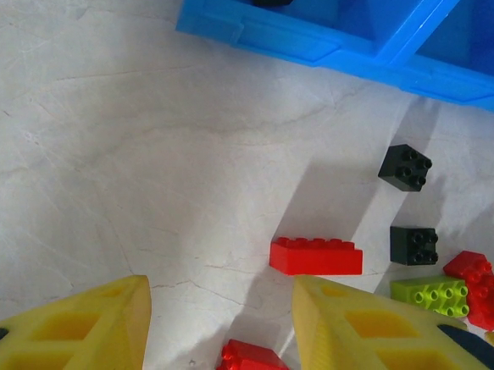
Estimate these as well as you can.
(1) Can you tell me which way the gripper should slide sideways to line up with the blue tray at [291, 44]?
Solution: Right.
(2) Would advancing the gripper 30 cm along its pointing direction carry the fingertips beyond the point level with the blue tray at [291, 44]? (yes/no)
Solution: Yes.
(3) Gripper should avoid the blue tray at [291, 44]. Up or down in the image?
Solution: Down.
